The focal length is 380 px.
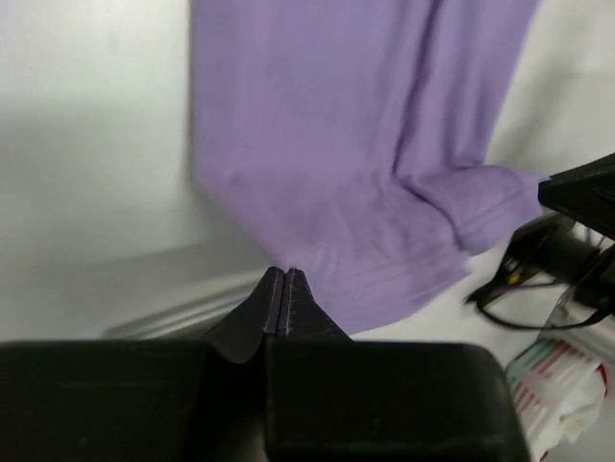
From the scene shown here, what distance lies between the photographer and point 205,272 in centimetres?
21.0

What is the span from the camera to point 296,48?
0.175m

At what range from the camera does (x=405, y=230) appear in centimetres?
24.3

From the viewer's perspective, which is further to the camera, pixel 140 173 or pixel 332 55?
pixel 332 55

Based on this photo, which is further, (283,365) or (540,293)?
(540,293)

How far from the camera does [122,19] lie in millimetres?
134

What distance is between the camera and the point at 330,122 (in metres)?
0.203

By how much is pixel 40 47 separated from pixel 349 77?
0.443 feet

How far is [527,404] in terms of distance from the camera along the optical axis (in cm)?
67.0

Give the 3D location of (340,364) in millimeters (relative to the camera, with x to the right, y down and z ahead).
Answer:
(4, 11, 33)

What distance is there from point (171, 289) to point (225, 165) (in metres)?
0.074

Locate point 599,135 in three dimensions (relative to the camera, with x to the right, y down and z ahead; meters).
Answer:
(0.367, -0.122, 0.458)

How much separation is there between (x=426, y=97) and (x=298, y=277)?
162 millimetres

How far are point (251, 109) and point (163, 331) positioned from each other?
0.429 ft

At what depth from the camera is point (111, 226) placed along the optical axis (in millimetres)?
168

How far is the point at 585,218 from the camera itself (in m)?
0.267

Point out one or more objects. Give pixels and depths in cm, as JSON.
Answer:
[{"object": "lavender t-shirt", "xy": [356, 144], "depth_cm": 22.0}]

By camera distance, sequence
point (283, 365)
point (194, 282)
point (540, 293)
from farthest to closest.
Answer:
1. point (540, 293)
2. point (194, 282)
3. point (283, 365)
